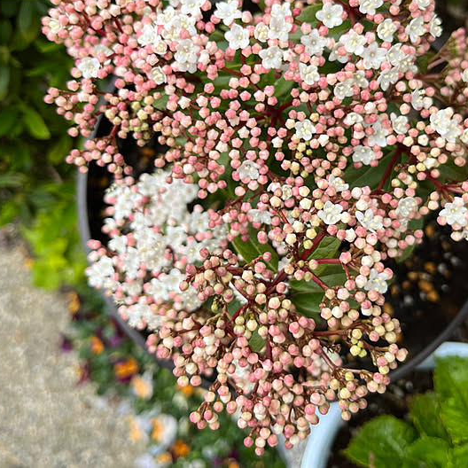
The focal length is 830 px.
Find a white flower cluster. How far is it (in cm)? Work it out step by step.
Pixel: (152, 247)
Opposite edges: (134, 325), (169, 171)
Apparent size = sqrt((169 - 134)^2 + (325 - 171)^2) = 158 px
Real size: about 9.2 cm
Depth = focal length * real size / apparent size = 830 * 9.2 / 158 = 48.3 cm
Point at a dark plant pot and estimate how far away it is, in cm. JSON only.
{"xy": [414, 320], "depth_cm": 54.9}
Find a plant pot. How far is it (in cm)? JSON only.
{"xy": [446, 349], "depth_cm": 55.6}
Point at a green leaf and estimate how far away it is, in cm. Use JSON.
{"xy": [463, 395], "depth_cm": 52.3}
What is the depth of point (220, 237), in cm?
48.0
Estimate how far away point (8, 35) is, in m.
0.542
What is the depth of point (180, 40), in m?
0.426
